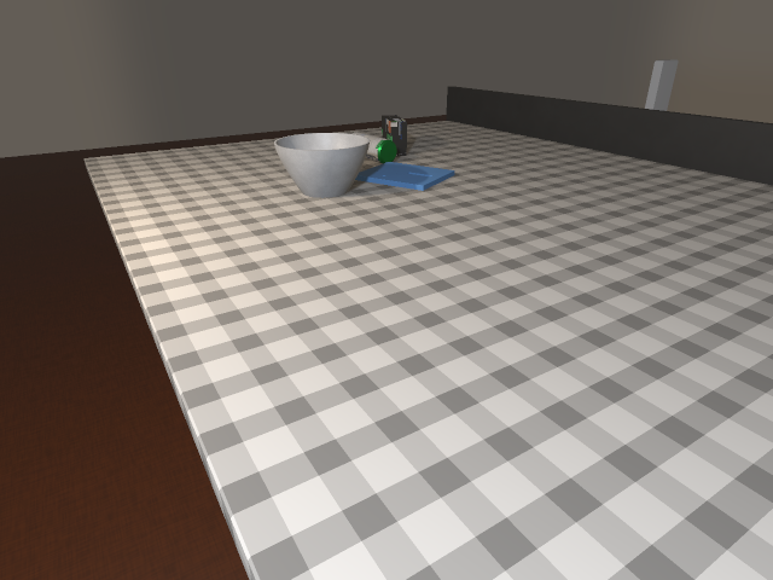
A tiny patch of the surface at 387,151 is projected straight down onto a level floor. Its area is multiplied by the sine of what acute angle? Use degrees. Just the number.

1

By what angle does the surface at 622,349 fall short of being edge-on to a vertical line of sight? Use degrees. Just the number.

90

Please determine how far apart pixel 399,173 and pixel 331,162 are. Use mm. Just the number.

213

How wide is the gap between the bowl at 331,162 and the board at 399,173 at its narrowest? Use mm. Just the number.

41

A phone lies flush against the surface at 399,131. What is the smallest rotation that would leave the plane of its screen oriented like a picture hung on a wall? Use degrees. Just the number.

0

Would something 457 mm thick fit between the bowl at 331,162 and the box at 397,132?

No.

